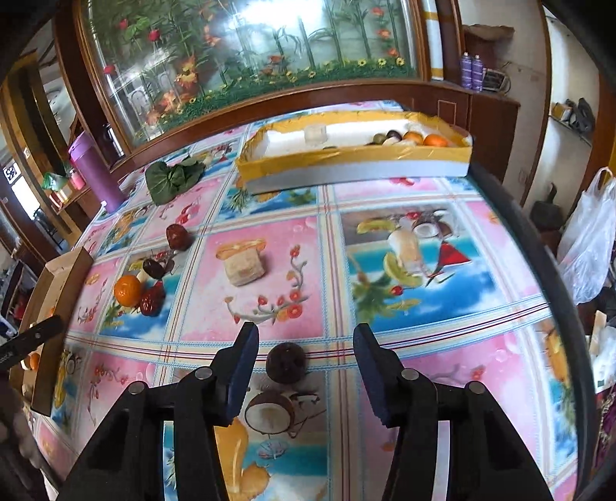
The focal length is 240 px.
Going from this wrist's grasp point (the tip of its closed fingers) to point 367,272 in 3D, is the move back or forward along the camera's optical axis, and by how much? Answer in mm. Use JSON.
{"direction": "forward", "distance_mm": 53}

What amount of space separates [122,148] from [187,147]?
1.146 metres

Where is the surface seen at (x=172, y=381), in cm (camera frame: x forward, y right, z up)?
(15.2, -10.6, -9.3)

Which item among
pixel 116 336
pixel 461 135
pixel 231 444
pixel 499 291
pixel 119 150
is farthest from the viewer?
pixel 119 150

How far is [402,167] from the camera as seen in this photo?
0.239 m

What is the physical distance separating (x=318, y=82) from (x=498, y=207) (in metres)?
1.143

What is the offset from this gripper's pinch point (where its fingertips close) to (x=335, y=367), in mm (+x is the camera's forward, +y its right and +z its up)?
(12, 19, -29)

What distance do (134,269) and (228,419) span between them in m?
0.278

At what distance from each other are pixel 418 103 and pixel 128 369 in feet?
4.814

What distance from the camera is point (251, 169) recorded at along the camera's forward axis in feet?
0.818

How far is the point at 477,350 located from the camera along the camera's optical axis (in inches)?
4.79

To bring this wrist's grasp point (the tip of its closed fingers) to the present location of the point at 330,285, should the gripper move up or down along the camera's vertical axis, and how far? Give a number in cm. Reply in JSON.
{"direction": "up", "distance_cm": 2.1}

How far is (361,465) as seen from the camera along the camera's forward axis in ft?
0.319

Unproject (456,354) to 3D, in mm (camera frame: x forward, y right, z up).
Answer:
(125, 100, -59)

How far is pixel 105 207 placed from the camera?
0.415 m

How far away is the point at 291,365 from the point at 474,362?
4.79 inches

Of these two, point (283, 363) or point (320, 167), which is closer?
point (283, 363)

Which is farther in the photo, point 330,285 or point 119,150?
point 119,150

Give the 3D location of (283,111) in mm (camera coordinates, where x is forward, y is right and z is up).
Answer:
(1008, -106, 782)

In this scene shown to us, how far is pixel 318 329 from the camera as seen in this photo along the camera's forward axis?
16.1cm

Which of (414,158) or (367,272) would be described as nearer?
(367,272)

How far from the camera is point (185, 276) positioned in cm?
22.2

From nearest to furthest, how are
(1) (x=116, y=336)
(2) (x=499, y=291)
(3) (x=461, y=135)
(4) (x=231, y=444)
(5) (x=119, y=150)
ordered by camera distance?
(4) (x=231, y=444) → (2) (x=499, y=291) → (1) (x=116, y=336) → (3) (x=461, y=135) → (5) (x=119, y=150)

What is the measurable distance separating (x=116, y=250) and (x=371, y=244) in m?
0.379

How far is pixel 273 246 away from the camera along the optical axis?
22.1cm

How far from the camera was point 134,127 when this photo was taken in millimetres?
1009

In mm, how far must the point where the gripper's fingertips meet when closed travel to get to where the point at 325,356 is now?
32
